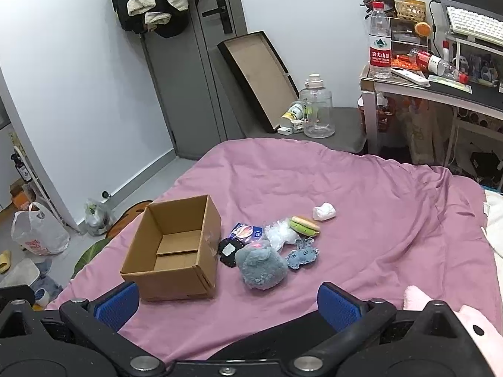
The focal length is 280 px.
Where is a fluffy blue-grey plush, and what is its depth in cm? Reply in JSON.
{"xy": [261, 265], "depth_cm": 44.1}
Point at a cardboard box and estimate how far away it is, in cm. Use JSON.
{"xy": [170, 260], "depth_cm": 59.7}
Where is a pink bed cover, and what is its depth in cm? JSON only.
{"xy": [406, 225], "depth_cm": 50.7}
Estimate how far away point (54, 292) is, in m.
1.188
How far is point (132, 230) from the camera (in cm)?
70.4
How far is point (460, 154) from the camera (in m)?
0.819
